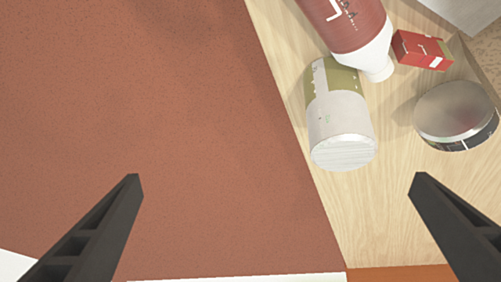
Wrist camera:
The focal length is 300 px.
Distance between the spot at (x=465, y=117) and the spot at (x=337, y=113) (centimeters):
16.1
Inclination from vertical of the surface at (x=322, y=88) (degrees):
0
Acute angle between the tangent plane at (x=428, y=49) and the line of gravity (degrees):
0
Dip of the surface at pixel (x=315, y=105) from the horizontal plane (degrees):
90
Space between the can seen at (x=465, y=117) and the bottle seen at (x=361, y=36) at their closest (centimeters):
9.4
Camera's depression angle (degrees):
36
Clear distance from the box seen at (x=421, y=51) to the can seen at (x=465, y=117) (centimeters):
5.7
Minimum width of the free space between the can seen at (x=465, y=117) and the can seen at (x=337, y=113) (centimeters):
8.2
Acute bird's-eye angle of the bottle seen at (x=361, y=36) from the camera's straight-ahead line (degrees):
41
